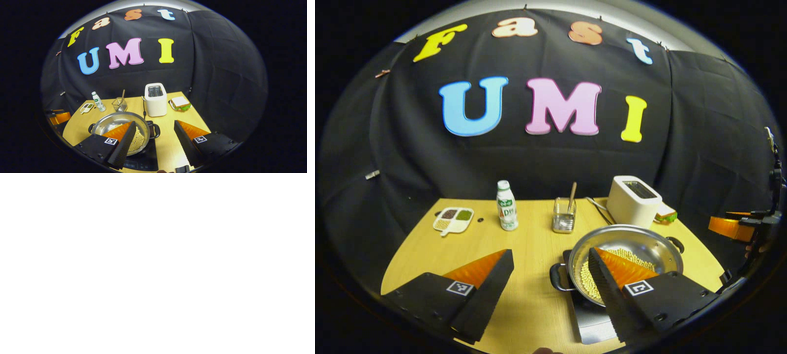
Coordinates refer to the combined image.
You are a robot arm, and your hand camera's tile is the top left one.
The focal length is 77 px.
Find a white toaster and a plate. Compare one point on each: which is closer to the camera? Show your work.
White toaster: pixel (156, 100), depth ≈ 40.4 cm
Plate: pixel (172, 106), depth ≈ 52.4 cm
Compare the depths: 40.4 < 52.4
Closer: white toaster
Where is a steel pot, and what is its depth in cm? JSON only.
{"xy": [113, 120], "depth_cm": 34.0}
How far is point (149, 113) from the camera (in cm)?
45.8
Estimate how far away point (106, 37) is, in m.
0.534
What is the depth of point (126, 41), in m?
0.608
